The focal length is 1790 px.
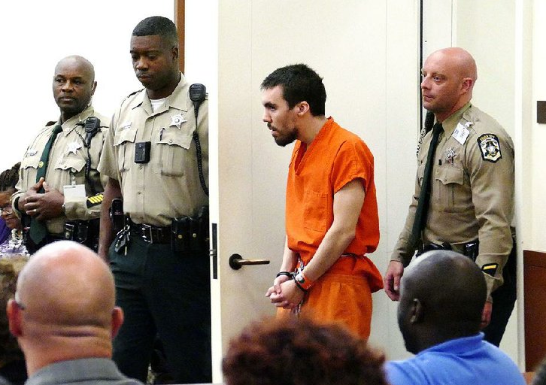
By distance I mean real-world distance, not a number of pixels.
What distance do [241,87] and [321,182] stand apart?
0.65 m

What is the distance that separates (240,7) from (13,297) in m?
3.07

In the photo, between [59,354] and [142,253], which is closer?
[59,354]

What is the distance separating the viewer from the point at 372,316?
768 cm

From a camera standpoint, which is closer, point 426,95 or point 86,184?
point 426,95

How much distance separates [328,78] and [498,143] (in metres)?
1.03

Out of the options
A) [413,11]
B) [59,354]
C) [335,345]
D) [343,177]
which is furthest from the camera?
[413,11]

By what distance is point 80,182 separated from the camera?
8655 mm

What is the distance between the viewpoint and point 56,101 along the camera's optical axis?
9.17m

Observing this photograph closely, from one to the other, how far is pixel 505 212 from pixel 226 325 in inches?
44.2

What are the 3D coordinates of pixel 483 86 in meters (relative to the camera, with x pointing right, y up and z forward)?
(1.01, 0.51, 8.59)

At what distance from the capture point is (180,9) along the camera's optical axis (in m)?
10.1

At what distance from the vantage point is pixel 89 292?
125 inches

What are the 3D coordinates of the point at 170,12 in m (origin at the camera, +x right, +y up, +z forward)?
(-0.58, 1.03, 10.22)

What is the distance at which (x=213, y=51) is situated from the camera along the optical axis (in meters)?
6.76

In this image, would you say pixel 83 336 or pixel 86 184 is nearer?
pixel 83 336

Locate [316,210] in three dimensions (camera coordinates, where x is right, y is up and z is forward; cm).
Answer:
(16, -6, 644)

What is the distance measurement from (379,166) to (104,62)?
3698 mm

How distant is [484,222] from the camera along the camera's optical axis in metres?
6.40

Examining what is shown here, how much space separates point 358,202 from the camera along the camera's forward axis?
20.9 feet

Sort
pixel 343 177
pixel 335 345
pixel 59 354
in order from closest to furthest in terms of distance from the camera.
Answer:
pixel 335 345 → pixel 59 354 → pixel 343 177

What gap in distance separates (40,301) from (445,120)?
3.88 meters

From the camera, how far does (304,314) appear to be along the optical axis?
2698 millimetres
